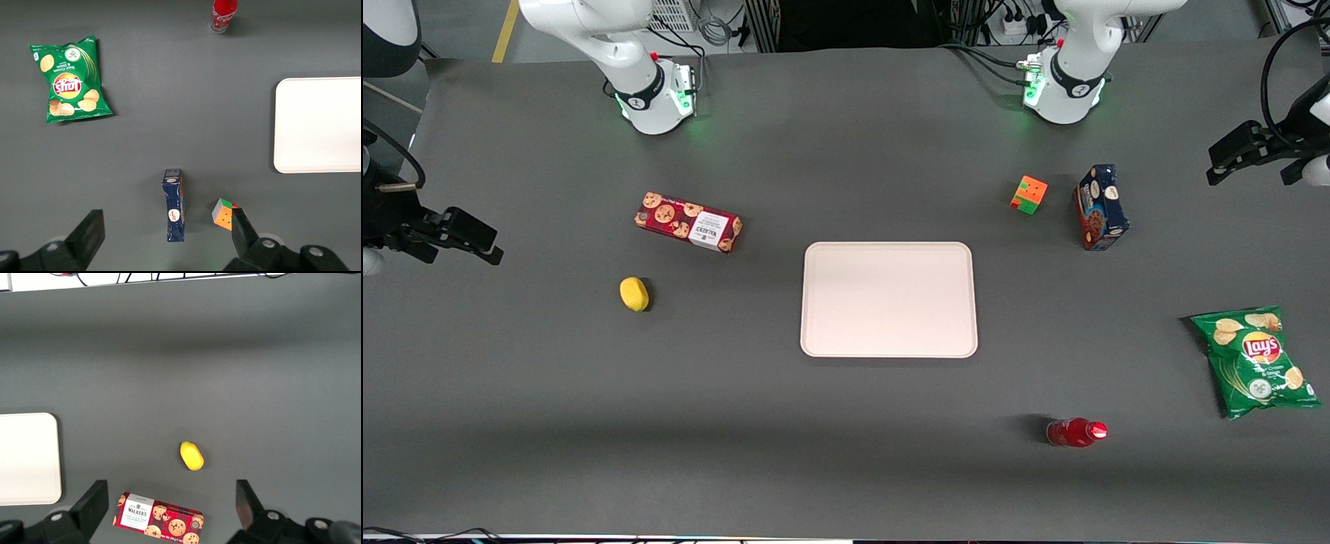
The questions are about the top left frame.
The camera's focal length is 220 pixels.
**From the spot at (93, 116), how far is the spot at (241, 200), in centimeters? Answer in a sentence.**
Taking depth into account, the spot at (93, 116) and the spot at (241, 200) are 43.6 centimeters apart.

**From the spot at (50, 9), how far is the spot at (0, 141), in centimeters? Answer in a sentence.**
Taking depth into account, the spot at (50, 9) and the spot at (0, 141) are 35.0 centimeters apart.

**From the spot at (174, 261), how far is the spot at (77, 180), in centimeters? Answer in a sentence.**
Taking depth into account, the spot at (174, 261) and the spot at (77, 180) are 34.7 centimeters apart.

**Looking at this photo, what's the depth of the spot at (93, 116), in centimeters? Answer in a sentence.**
The depth of the spot at (93, 116) is 54.9 centimeters.

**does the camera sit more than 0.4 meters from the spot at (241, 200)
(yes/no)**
Yes

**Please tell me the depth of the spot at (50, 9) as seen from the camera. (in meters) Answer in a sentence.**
From where the picture was taken, the spot at (50, 9) is about 0.523 meters away.

